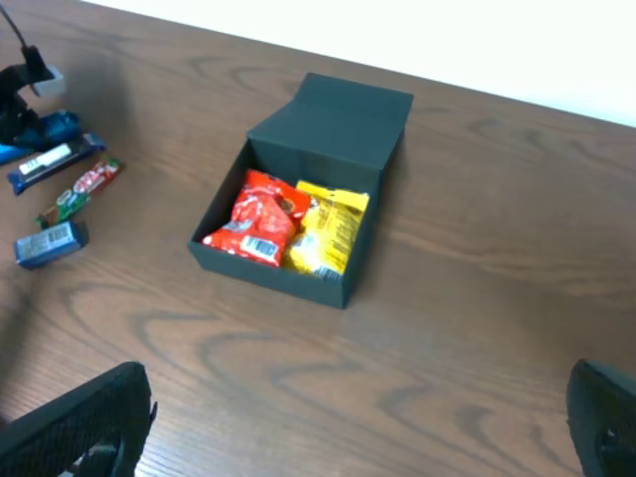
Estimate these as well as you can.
1. distance from camera to pixel (341, 440)? Answer in a sentence.
The depth is 48.4 cm.
2. Guess how far pixel (297, 335) is from the lens. Tell me briefly.
About 54.8 cm from the camera.
3. Estimate the distance between the camera and pixel (489, 94). Answer in a sentence.
I'd estimate 74.4 cm.
4. Find the depth of pixel (371, 139). Answer in a sentence.
That's 63.2 cm.
